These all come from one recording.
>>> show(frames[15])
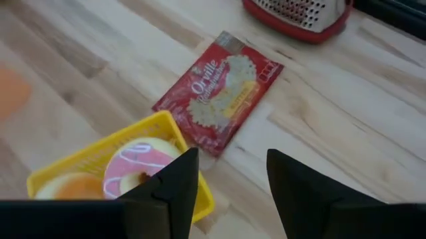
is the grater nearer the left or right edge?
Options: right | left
right
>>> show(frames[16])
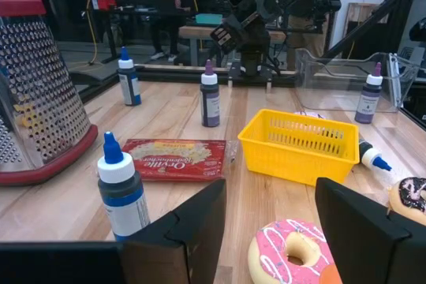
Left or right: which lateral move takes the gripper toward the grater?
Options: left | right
left
